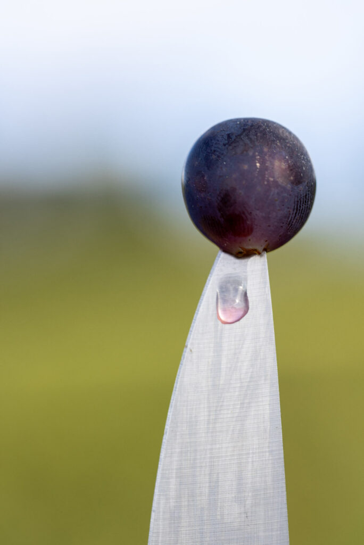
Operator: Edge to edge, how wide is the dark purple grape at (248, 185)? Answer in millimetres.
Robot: 17mm
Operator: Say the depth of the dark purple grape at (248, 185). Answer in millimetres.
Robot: 107mm
